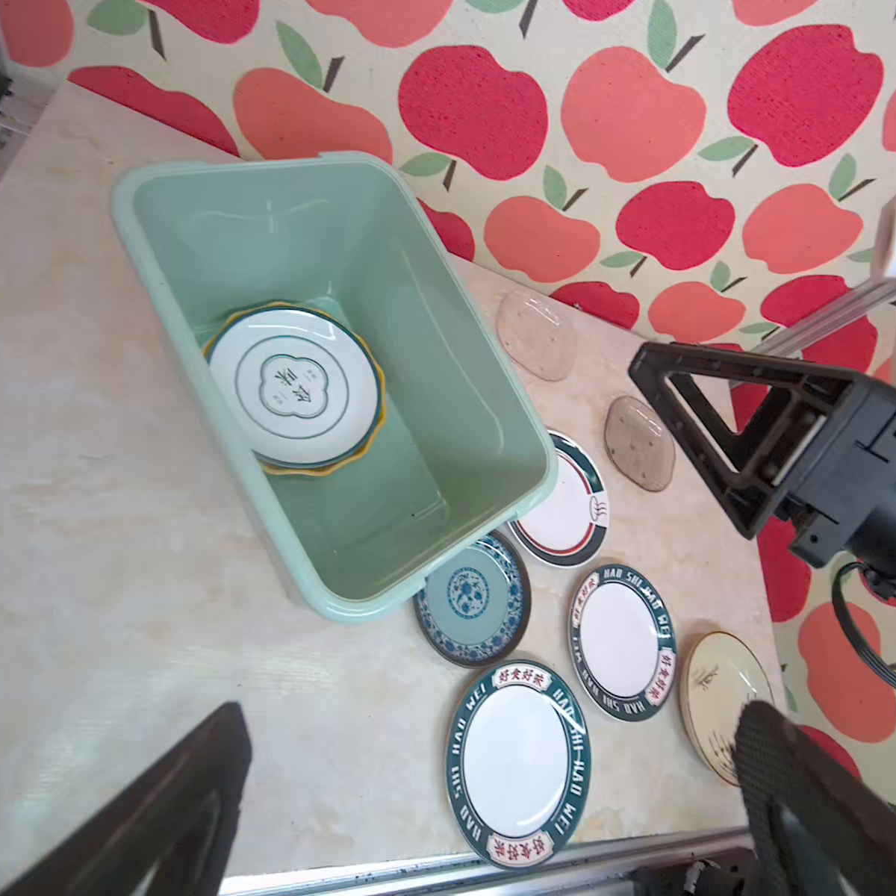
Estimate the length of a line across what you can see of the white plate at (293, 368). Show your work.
True size ≈ 17.8 cm
Opposite edges: (263, 311), (340, 461)
Apparent size = √((340 − 263)² + (461 − 311)²) = 169 px
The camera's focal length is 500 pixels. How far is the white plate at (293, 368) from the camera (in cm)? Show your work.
Depth = focal length × true size ÷ apparent size = 500 × 17.8 ÷ 169 = 52.7 cm
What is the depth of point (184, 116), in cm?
60.5
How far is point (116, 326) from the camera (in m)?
0.506
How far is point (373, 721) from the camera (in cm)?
49.5
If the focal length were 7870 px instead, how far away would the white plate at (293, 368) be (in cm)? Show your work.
Depth = focal length × true size ÷ apparent size = 7870 × 17.8 ÷ 169 = 828.9 cm
